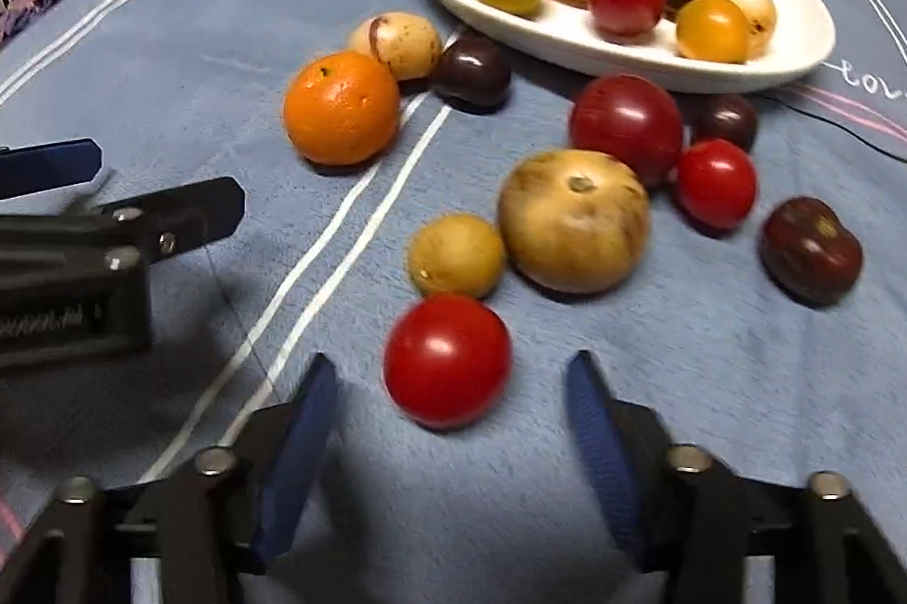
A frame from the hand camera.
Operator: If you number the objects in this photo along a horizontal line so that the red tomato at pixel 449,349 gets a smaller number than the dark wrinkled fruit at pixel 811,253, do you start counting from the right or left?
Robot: left
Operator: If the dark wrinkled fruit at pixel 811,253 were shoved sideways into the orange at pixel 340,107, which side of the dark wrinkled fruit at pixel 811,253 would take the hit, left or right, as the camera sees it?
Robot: left
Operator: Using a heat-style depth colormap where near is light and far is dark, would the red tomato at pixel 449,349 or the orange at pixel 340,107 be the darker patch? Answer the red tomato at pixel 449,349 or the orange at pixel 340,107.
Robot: the orange
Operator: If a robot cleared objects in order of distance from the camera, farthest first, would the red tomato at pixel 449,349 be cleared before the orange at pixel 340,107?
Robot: no
